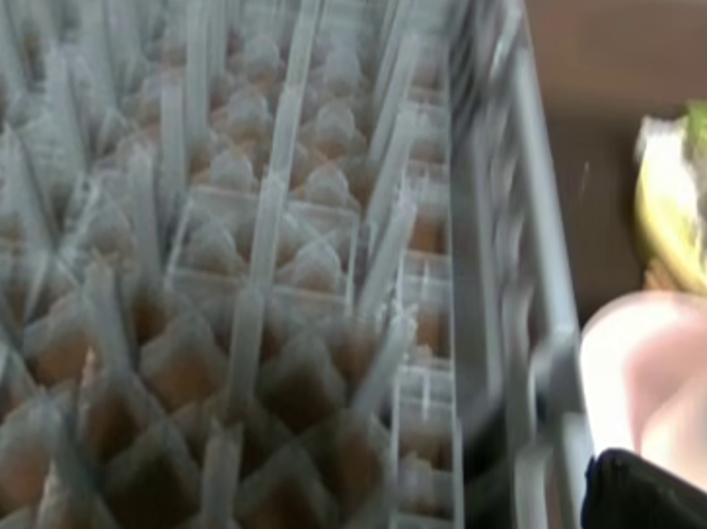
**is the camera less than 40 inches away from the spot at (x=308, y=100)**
yes

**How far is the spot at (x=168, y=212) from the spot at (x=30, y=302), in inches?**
roughly 3.2 inches

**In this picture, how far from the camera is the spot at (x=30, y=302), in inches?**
roughly 11.1 inches

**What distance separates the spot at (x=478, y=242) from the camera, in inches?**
roughly 12.2 inches

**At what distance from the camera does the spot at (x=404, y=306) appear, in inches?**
roughly 13.0 inches

